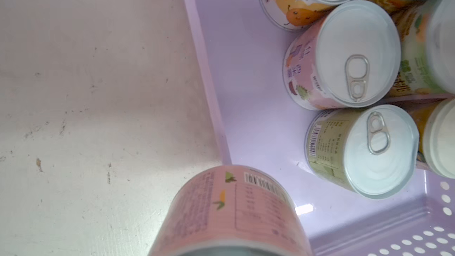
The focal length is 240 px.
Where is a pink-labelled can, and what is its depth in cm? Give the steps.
Location: (342, 59)
Endpoints: (315, 23), (374, 103)
Apparent size = sqrt((374 - 315)^2 + (103 - 23)^2) = 99 px
Real size: about 7.6 cm
Distance from the camera = focal length * real size / apparent size = 240 * 7.6 / 99 = 18.4 cm
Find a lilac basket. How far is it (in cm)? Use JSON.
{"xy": [448, 230], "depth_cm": 26.5}
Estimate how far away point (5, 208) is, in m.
0.202
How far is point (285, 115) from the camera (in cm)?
24.4
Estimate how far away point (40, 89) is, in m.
0.198
